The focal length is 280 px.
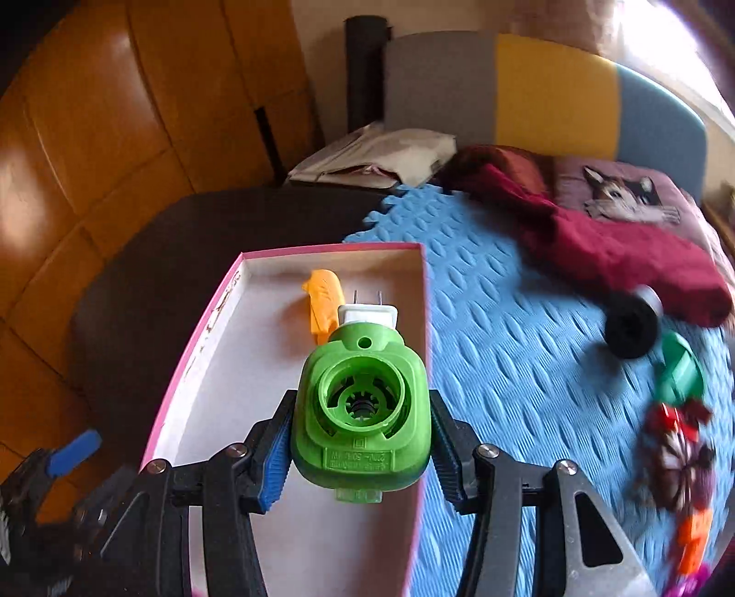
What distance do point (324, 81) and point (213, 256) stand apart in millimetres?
1166

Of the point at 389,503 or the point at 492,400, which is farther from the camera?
the point at 492,400

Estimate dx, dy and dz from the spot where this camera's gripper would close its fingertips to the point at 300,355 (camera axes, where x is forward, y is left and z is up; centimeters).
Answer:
(8.6, 4.9, 1.0)

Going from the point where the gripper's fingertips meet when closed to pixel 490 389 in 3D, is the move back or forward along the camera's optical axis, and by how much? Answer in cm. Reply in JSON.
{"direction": "forward", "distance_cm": 4.8}

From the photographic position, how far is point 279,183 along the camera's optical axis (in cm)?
109.9

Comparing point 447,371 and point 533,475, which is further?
point 447,371

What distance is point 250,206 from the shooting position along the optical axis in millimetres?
461

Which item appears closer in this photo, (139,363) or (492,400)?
(492,400)

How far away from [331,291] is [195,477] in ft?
0.56

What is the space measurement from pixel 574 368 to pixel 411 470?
17.5 centimetres

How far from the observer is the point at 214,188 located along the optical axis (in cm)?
83.7

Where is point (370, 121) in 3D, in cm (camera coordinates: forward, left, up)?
(83.6, -3.3, 72.0)

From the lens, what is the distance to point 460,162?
566 mm

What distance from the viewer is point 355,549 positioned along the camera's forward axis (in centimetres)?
12.4

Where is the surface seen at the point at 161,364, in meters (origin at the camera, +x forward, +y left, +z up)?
(0.254, 0.222, -0.049)

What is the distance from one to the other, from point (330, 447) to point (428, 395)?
3.9cm

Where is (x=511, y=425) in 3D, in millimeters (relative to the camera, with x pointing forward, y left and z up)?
(158, -99, -69)

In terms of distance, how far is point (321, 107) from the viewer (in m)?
1.07

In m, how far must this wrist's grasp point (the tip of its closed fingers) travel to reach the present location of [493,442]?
0.10

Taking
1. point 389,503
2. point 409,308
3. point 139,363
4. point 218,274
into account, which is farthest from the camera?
point 218,274

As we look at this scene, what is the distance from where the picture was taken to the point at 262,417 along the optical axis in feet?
0.61

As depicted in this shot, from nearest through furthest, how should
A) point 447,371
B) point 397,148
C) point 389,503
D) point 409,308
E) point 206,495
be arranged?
point 206,495 < point 389,503 < point 447,371 < point 409,308 < point 397,148

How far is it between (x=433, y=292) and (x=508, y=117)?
2.381 feet

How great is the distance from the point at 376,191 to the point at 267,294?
302mm

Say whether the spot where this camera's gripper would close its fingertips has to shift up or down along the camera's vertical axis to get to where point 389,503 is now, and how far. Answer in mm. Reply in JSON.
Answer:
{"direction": "down", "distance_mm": 70}

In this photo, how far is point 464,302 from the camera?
0.743 feet

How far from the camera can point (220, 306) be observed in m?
0.24
